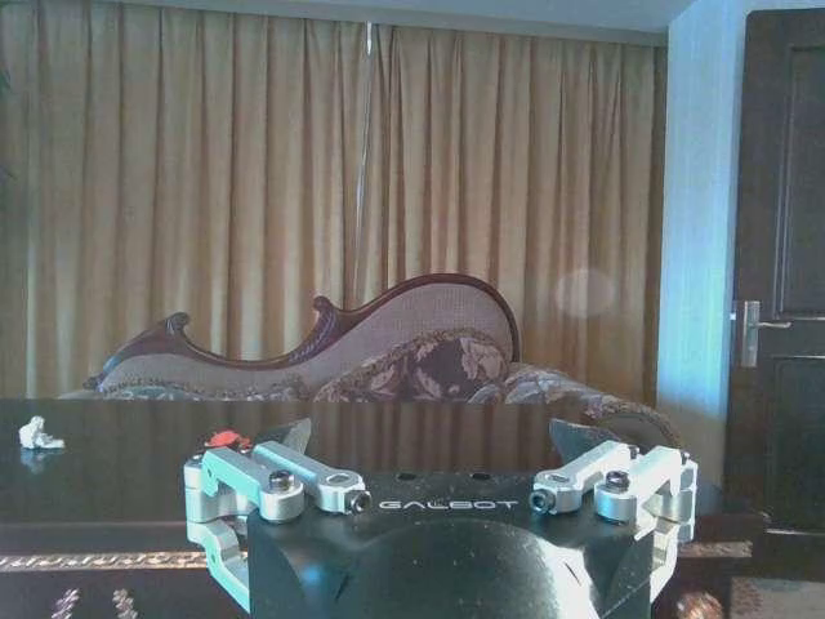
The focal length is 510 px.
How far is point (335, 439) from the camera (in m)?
0.65
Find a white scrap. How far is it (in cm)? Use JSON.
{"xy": [38, 435], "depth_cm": 58.6}
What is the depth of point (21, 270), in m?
2.38
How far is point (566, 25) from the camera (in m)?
2.44
